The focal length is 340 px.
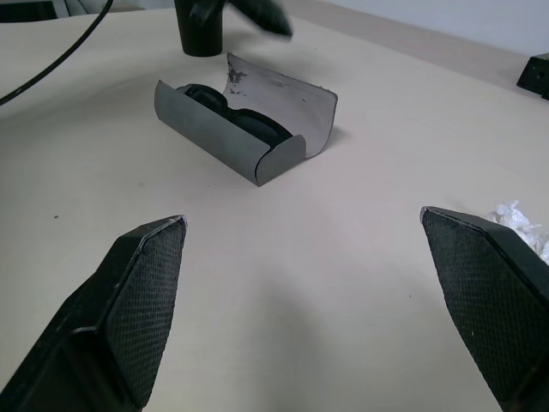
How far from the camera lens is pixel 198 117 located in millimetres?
292

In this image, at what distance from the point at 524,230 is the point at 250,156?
0.619 feet

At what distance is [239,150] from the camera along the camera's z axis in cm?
26.7

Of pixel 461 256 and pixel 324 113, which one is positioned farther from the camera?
pixel 324 113

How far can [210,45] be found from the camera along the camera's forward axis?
50.7cm

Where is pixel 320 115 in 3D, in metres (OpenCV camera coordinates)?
(0.045, -0.081, 0.310)

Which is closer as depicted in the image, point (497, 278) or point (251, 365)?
point (497, 278)

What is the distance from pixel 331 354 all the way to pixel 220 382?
0.054m

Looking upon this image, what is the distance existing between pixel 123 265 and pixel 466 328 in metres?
0.077

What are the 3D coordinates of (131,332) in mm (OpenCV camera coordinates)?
(-27, 25, 63)

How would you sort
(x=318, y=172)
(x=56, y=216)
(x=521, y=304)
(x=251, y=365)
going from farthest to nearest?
(x=318, y=172), (x=56, y=216), (x=251, y=365), (x=521, y=304)

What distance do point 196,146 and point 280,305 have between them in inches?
7.30

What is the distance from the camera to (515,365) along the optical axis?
2.46 inches

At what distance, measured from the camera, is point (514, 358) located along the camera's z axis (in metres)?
0.063

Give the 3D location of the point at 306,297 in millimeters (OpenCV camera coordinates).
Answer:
(19, 52, 187)

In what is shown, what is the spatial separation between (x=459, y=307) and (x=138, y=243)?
76mm

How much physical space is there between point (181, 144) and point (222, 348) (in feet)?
0.682

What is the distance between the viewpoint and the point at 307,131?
1.034 ft

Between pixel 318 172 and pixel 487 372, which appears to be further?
pixel 318 172

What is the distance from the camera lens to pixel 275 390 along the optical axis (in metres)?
0.147

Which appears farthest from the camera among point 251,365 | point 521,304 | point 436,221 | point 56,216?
point 56,216

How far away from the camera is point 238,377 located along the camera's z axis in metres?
0.151

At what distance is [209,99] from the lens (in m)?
0.312
